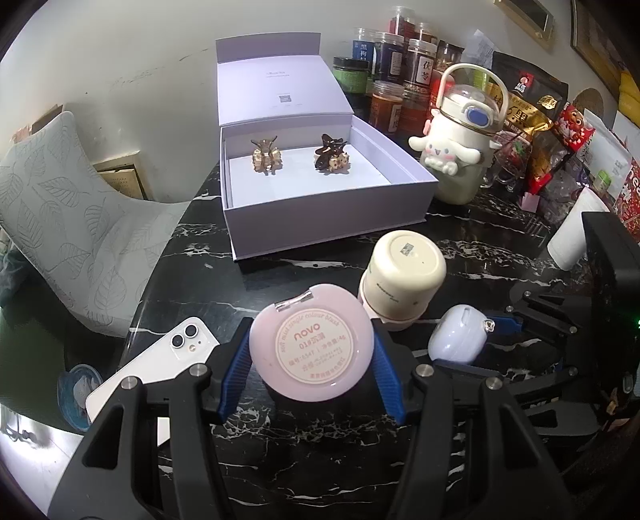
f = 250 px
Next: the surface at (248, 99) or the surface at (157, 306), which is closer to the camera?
surface at (157, 306)
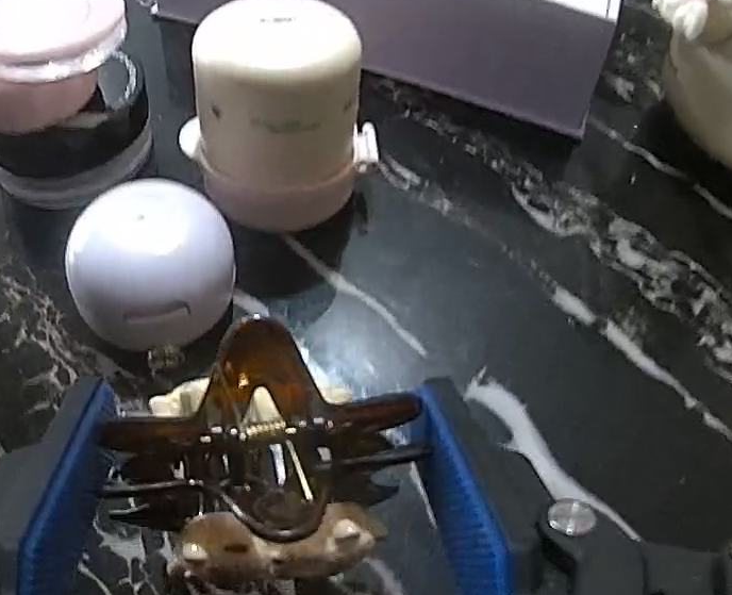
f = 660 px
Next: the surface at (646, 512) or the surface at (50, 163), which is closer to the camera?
surface at (646, 512)
